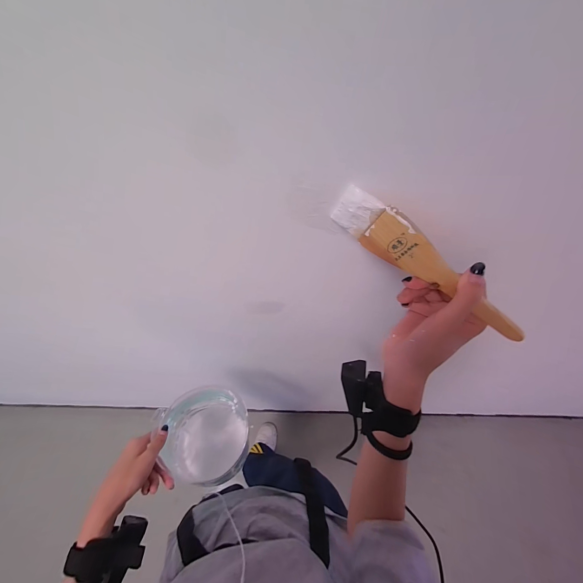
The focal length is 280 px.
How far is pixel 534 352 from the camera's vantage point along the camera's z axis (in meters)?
1.385

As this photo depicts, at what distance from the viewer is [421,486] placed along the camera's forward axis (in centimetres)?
126.3

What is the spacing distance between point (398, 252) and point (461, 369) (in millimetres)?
1472

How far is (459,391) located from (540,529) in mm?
534

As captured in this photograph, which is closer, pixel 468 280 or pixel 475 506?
pixel 468 280

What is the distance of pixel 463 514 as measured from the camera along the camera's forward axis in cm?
116.9

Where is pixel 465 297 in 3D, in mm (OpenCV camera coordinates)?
(146, 5, 232)

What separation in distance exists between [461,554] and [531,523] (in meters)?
0.297

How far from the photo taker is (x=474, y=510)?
115.5 centimetres

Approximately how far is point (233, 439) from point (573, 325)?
1723 millimetres

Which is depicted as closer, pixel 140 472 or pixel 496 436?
pixel 140 472

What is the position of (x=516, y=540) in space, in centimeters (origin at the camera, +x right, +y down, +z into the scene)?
(86.7, 96.1, 106.3)

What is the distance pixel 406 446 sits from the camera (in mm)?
308

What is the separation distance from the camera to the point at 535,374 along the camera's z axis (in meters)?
1.360

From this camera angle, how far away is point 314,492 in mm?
512

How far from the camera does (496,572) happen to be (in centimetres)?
106.5

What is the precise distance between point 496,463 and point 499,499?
0.427ft

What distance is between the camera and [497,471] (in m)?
1.169

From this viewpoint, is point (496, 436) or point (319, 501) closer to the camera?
point (319, 501)

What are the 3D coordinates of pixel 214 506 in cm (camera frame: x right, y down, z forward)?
(-12.9, 35.9, 45.9)

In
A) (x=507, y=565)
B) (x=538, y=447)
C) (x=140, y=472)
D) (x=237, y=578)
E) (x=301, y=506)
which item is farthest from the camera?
(x=538, y=447)

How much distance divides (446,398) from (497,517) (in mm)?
468

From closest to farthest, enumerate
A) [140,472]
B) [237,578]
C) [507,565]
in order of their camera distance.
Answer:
1. [237,578]
2. [140,472]
3. [507,565]
